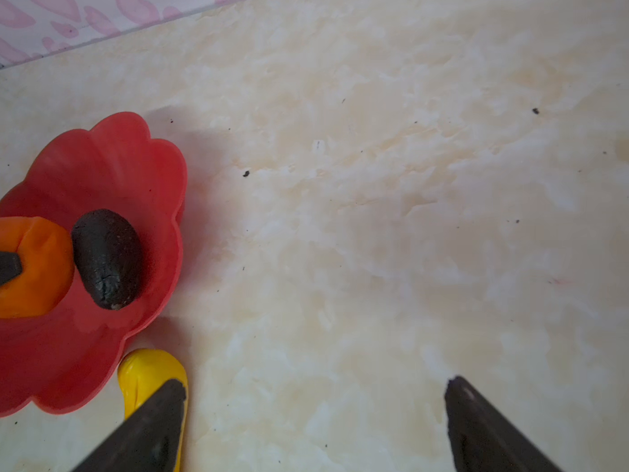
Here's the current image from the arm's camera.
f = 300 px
The red scalloped fruit bowl @ column 107, row 162 is where the yellow oblong fruit @ column 149, row 368 needs to go. Does it have to move closer to the camera or farther from the camera?
farther
what move in the camera's directions, left/right, up/down and forward/back, gets the red scalloped fruit bowl @ column 107, row 162 to where the dark avocado @ column 109, row 258 is?
right: 0.045 metres, down: 0.088 metres, back: 0.064 metres
In image coordinates, must the yellow oblong fruit @ column 149, row 368 move up or down to reach the dark avocado?
up
